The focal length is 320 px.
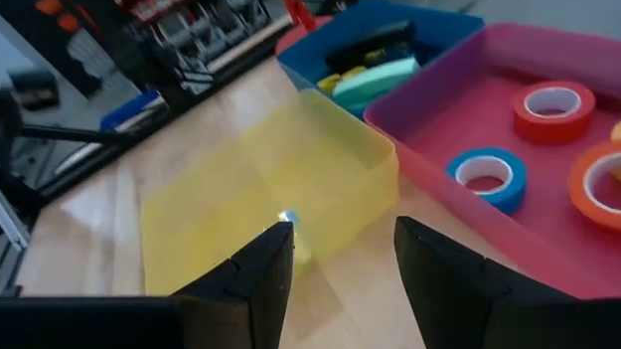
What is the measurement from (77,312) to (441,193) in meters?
0.270

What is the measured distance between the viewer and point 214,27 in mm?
2102

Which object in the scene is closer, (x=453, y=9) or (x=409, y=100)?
(x=409, y=100)

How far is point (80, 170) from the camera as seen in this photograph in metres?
0.657

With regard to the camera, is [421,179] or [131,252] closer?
[421,179]

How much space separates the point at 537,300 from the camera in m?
0.055

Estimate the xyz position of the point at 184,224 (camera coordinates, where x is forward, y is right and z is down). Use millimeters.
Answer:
(413, -162, 64)

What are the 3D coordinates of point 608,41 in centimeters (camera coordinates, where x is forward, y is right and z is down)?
(26.0, 24.3, -10.9)

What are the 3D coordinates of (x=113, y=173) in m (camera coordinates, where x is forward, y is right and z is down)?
(0.631, -0.387, -0.002)

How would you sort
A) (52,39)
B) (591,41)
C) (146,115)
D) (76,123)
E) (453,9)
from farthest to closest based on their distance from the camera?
(76,123)
(52,39)
(453,9)
(146,115)
(591,41)

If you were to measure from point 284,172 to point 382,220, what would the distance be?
15.6 cm

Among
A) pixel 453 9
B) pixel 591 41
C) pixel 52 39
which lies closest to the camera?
pixel 591 41

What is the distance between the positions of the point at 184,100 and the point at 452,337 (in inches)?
27.39

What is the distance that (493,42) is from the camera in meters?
0.347

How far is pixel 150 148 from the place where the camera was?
638mm

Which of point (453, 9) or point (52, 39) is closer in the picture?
point (453, 9)

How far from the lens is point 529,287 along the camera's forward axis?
6.0 centimetres

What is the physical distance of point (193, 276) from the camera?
361mm

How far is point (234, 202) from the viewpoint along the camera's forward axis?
0.421m

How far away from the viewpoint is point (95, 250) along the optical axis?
47.9 centimetres

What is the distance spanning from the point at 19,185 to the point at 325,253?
26.04 inches

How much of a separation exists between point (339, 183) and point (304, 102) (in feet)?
0.377

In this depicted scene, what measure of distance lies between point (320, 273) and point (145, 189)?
37.7 cm
